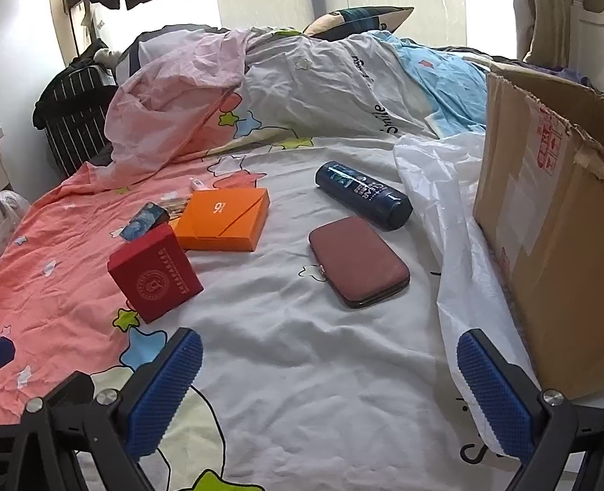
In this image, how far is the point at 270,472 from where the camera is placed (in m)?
0.153

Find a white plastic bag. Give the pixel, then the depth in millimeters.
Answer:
[433,205], 238 millimeters

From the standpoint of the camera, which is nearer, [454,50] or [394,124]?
[394,124]

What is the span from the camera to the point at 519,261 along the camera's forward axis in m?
0.185

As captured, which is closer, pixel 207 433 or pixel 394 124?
pixel 207 433

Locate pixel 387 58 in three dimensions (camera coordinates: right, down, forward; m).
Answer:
(0.170, -0.390, 0.528)

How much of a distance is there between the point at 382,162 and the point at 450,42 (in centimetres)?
125.3

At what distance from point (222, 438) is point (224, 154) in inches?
19.08

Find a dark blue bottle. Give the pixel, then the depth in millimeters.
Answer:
(363, 195), 314 millimeters

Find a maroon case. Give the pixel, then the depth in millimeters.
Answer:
[358,262], 256 millimeters

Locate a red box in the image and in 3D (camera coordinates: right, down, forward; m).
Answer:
(155, 272), at (-0.130, 0.023, 0.245)

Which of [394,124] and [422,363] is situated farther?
[394,124]

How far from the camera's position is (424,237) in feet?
0.924

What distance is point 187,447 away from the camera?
169 millimetres

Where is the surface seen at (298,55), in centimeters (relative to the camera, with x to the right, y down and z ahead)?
(-1.5, -37.3, 51.4)

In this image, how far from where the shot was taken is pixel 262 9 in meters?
1.045

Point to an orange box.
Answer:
[226, 225]

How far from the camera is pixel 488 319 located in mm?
185

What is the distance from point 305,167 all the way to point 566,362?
0.397m

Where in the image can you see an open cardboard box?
(596, 215)

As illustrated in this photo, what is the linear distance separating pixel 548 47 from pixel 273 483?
1796 mm

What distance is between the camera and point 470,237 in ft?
0.806

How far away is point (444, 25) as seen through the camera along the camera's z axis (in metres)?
1.037
